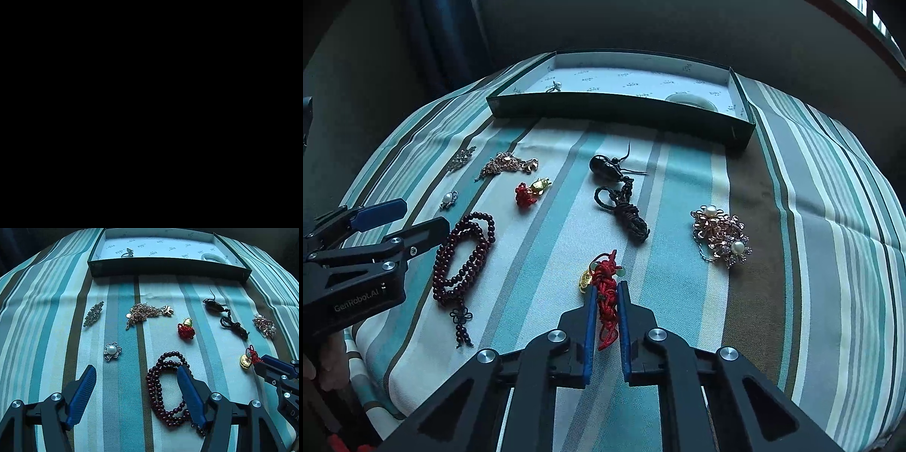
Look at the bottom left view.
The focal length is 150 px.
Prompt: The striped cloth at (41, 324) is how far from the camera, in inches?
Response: 8 in

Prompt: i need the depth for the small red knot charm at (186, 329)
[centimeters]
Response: 17 cm

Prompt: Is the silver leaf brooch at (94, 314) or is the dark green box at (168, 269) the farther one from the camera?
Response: the dark green box

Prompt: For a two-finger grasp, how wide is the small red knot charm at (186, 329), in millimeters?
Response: 20 mm

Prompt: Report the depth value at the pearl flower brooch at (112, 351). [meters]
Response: 0.16 m

